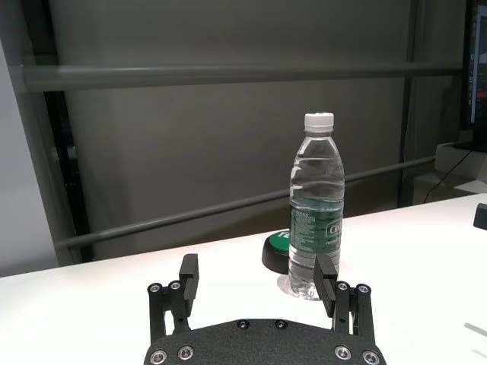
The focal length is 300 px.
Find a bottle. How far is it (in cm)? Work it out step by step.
Location: (316, 192)
Edges: (315, 299), (318, 113)
Apparent span = √((318 − 315)² + (299 − 113)²) = 186 px
Real span ≈ 22.2 cm
Depth = focal length × real span / apparent span = 300 × 22.2 / 186 = 35.8 cm
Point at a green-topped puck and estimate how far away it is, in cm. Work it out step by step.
Location: (276, 245)
Edges: (274, 271), (276, 233)
Apparent span = √((276 − 274)² + (271 − 233)²) = 38 px
Real span ≈ 5.8 cm
Depth = focal length × real span / apparent span = 300 × 5.8 / 38 = 45.8 cm
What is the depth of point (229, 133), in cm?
95.1
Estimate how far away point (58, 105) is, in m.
0.763
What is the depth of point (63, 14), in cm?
71.4
